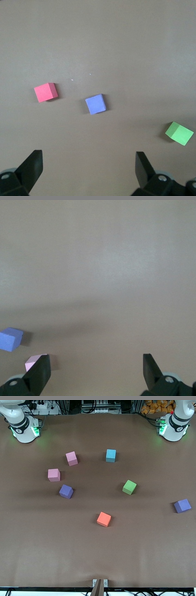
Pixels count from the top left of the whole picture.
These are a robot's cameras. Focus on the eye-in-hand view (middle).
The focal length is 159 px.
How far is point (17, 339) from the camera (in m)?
0.572
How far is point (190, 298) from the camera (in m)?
0.627
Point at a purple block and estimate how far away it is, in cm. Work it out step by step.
Location: (10, 339)
Endpoints: (6, 350), (12, 328)
Size in pixels = sqrt((12 - 6)^2 + (350 - 328)^2) = 23 px
Actual size ≈ 8.3 cm
Depth = focal length * actual size / size in pixels = 159 * 8.3 / 23 = 57.4 cm
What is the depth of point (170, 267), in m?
0.608
